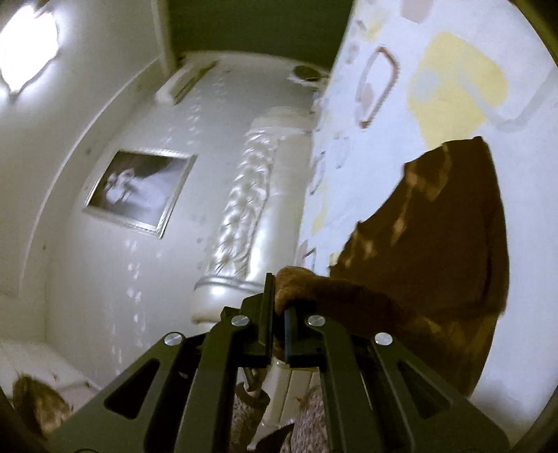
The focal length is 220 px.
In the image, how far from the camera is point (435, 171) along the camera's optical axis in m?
0.194

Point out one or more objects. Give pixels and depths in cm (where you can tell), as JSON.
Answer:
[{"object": "padded white headboard", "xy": [244, 202], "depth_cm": 144.0}, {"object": "bed cover", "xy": [453, 80]}]

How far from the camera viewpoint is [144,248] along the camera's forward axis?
1.465 m

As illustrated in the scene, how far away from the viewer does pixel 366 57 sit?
0.529m

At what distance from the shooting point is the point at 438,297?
6.04 inches

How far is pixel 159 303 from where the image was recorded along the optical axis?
134.8 centimetres

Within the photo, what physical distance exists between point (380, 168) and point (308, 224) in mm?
693

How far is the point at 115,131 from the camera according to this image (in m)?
1.743

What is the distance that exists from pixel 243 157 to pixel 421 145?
148.6 cm

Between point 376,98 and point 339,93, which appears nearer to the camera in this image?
point 376,98

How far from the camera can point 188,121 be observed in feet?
6.288

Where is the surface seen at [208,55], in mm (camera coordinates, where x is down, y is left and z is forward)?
(-2409, 1027, 2208)

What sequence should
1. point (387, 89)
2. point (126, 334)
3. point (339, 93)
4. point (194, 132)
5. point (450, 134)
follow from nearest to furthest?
point (450, 134), point (387, 89), point (339, 93), point (126, 334), point (194, 132)

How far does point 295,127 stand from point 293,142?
0.481 feet

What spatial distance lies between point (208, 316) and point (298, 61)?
2.866 metres

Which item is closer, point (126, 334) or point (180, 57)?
point (126, 334)

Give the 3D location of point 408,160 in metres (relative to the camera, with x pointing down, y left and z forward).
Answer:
(-0.113, -0.219, 0.311)

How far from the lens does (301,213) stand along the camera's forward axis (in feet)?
4.306
